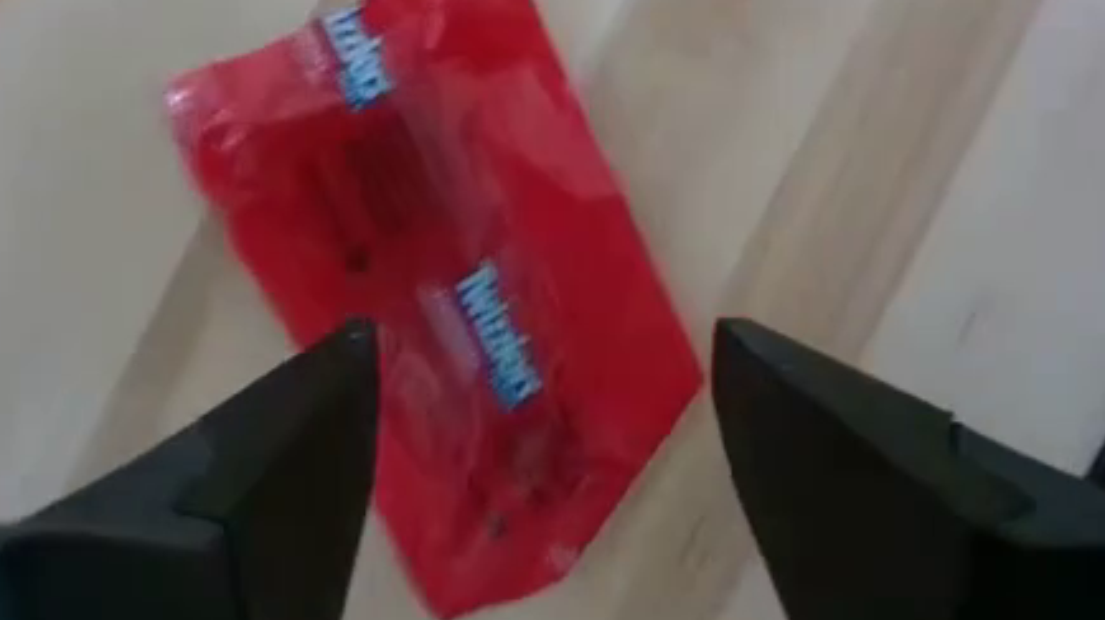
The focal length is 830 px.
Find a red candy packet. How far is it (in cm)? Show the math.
Location: (392, 148)
Endpoints: (329, 15), (582, 547)
Size in pixels = sqrt((582 - 329)^2 + (547 - 15)^2) = 589 px
Actual size ≈ 10.5 cm
Distance = focal length * actual size / size in pixels = 830 * 10.5 / 589 = 14.8 cm
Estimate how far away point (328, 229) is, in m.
0.14
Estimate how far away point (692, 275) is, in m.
0.15
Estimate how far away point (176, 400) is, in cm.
14.1
